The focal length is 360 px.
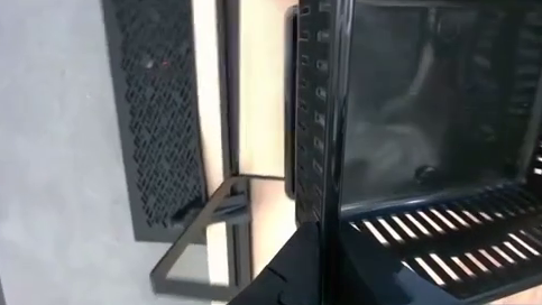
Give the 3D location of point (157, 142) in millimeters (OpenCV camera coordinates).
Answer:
(-200, -16, 653)

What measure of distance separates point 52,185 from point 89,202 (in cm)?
16.2

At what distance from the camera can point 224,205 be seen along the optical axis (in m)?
0.33

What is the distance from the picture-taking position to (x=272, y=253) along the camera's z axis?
0.36m

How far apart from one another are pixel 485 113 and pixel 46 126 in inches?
58.23

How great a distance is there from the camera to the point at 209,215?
1.056 feet

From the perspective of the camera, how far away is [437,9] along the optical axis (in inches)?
8.19

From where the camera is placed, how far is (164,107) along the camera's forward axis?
0.64m

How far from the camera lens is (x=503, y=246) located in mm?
180

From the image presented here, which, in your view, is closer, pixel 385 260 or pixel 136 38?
pixel 385 260

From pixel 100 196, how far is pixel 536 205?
4.653 feet

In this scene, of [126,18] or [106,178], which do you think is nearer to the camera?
[126,18]

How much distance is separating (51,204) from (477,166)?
1.57 metres

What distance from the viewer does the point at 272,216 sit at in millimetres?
347

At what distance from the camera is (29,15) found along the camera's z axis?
1277 millimetres

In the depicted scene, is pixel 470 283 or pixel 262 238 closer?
pixel 470 283

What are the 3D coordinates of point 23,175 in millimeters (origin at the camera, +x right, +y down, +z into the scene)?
(-957, 91, 1432)

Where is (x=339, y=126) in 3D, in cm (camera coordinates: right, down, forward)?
(1.7, -0.7, 9.2)

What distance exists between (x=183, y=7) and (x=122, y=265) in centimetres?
115.9

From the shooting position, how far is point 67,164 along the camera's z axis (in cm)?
137.6

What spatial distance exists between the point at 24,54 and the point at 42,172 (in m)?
0.43

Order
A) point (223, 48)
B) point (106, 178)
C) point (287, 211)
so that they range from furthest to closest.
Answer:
1. point (106, 178)
2. point (287, 211)
3. point (223, 48)

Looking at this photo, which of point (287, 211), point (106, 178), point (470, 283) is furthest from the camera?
point (106, 178)
